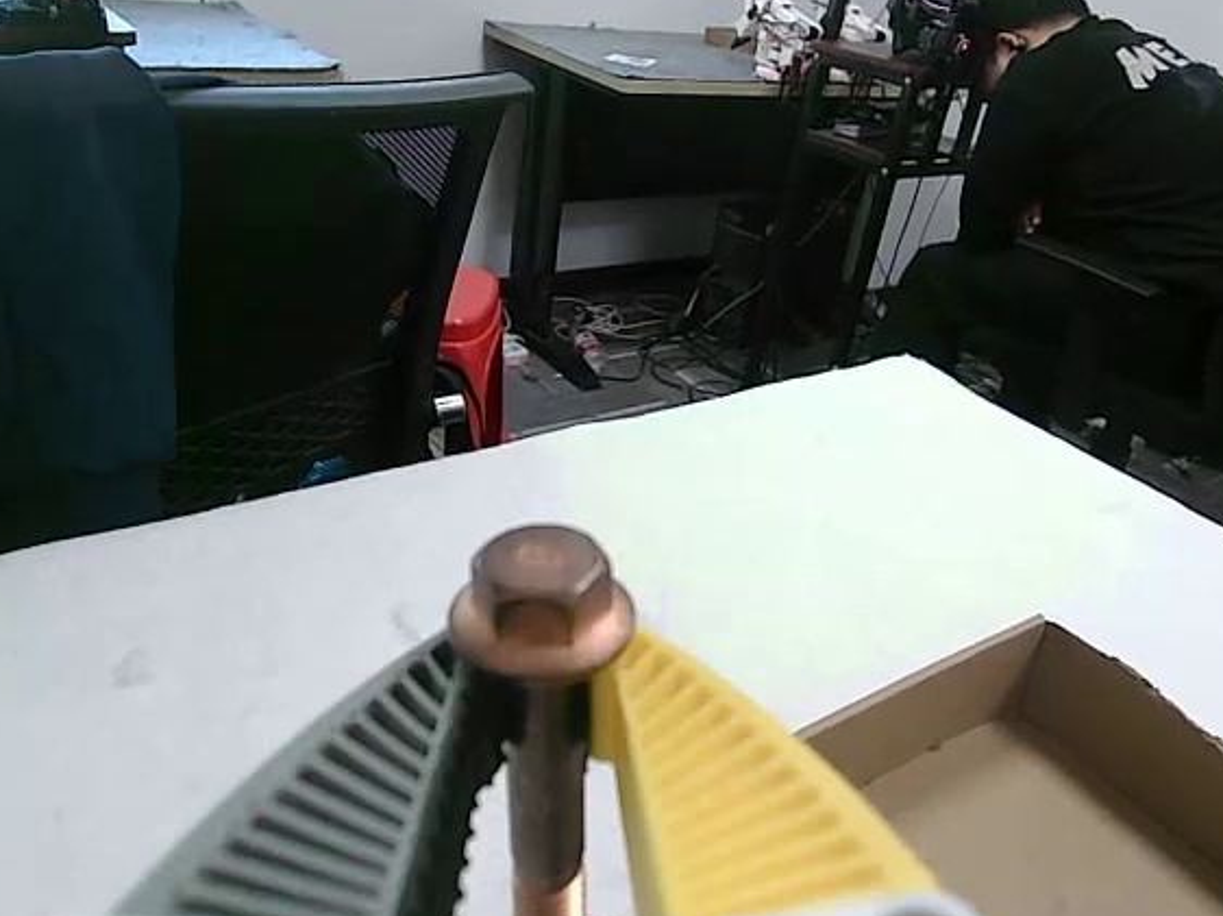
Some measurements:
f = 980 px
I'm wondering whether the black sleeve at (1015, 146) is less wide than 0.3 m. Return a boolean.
true
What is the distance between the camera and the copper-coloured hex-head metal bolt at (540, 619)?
about 11.1 cm
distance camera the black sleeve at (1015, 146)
about 161.5 cm
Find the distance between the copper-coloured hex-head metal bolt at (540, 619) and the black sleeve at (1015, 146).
about 172.6 cm
